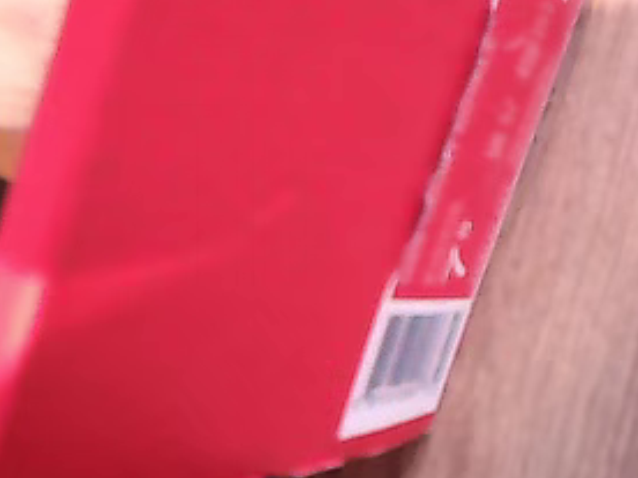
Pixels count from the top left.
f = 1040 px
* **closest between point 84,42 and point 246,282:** point 84,42
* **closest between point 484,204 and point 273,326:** point 273,326
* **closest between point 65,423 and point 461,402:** point 65,423
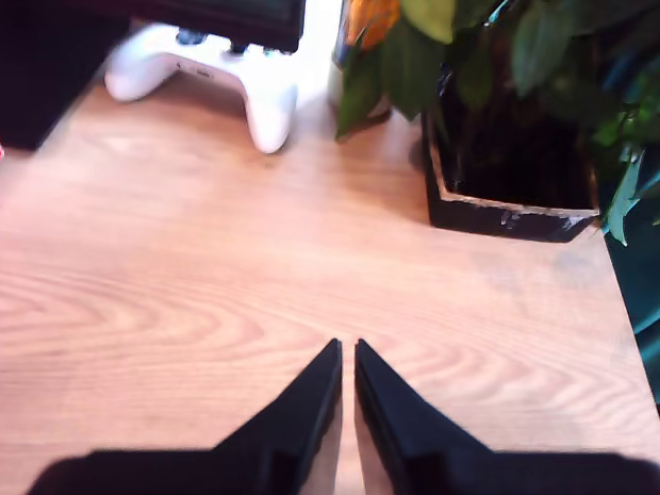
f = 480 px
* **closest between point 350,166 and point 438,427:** point 438,427
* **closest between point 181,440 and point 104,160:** point 181,440
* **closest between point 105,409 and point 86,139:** point 105,409
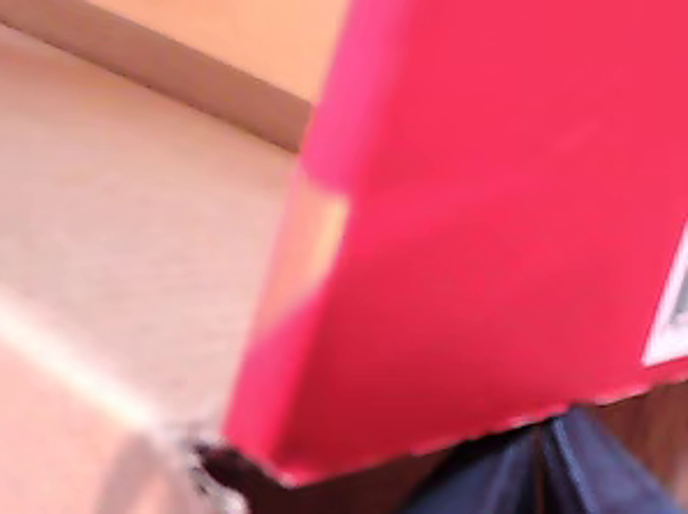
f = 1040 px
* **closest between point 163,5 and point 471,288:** point 471,288
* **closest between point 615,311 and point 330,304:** point 330,304
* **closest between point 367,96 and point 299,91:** point 367,96
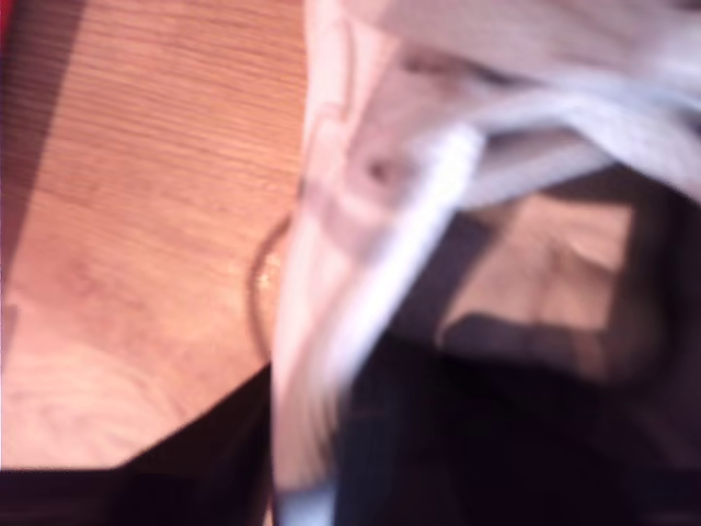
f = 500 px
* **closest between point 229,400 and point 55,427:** point 229,400
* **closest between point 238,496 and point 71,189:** point 238,496
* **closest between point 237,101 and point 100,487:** point 100,487
